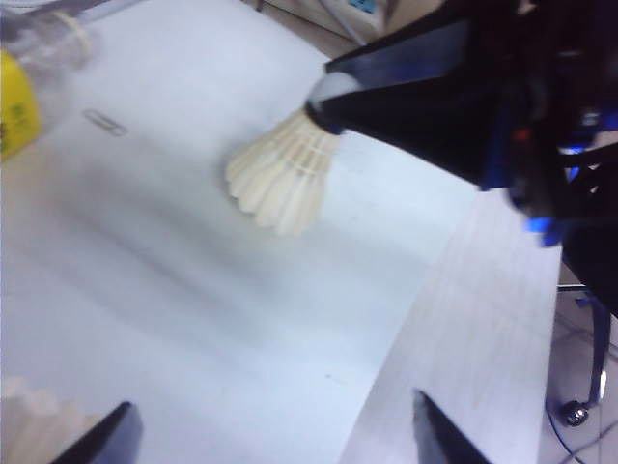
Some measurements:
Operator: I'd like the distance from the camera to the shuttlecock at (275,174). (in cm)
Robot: That's 25.2 cm.
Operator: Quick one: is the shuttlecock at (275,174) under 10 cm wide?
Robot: Yes
